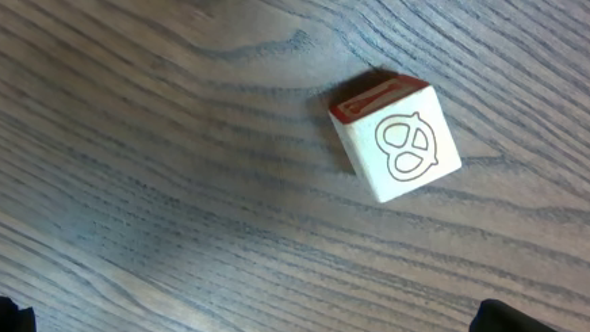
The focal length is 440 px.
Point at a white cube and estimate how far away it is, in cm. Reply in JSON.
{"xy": [391, 125], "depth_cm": 13.8}
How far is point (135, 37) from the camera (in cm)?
16.0
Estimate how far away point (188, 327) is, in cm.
19.8
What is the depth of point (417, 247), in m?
0.18
